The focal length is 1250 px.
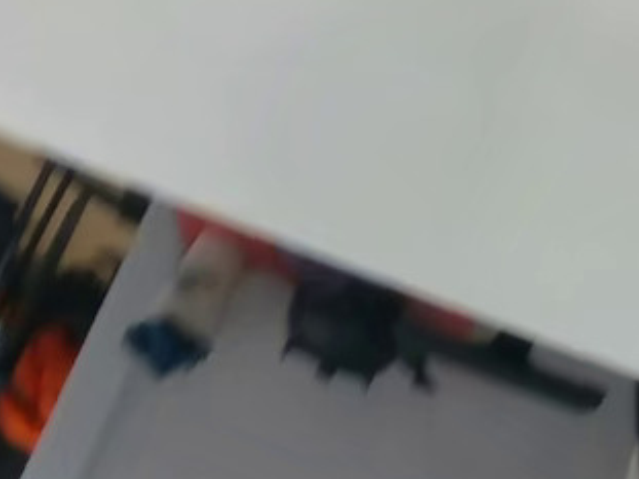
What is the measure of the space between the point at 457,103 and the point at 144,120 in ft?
0.630

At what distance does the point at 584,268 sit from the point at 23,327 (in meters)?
3.181

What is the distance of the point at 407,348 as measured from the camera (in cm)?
140.5

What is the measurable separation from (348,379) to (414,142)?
1.121 m

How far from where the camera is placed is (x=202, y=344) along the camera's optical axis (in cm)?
154.7

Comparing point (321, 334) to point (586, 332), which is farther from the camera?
point (321, 334)

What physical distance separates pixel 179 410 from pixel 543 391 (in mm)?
477

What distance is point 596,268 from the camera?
0.511 metres

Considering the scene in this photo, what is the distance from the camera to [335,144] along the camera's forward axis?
0.500 metres

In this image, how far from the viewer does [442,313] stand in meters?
1.402

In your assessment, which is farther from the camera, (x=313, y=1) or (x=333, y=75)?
(x=333, y=75)

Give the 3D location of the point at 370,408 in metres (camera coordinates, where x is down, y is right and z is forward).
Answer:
(0.210, 0.063, 1.568)

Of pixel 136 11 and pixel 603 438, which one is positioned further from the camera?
pixel 603 438

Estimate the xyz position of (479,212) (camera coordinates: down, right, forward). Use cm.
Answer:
(-1.1, 6.5, 50.7)

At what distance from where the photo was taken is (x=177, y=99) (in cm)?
52.5

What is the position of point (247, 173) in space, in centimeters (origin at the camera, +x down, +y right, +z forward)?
(-3.0, -3.2, 57.9)

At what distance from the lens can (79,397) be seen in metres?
1.611

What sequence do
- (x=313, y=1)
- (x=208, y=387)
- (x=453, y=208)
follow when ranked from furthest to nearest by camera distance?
1. (x=208, y=387)
2. (x=453, y=208)
3. (x=313, y=1)

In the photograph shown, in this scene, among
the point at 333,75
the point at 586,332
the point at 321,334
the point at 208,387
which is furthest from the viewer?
the point at 208,387

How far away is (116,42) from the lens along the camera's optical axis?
493mm

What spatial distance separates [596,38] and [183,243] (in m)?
1.335

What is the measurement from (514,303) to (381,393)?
3.227ft

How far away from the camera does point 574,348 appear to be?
0.631m
